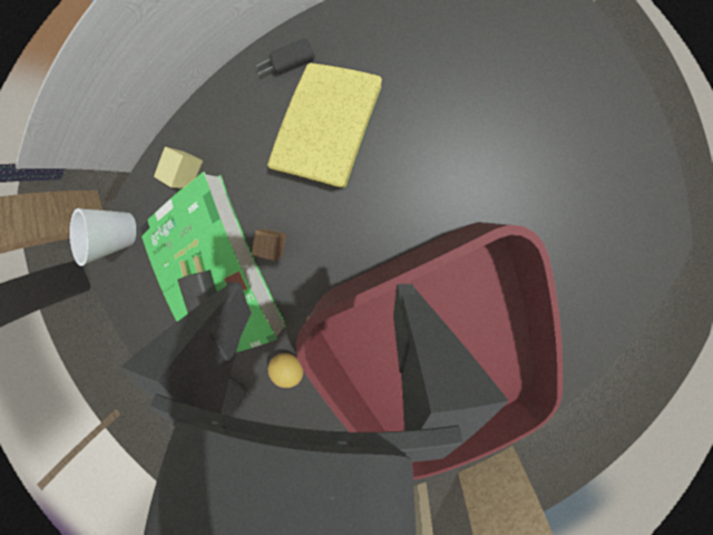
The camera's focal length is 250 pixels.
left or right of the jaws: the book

left

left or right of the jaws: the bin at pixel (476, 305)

right

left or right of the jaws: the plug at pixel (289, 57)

left

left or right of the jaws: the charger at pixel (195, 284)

left

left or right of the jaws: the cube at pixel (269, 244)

left

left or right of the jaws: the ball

left

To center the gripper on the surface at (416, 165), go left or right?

right

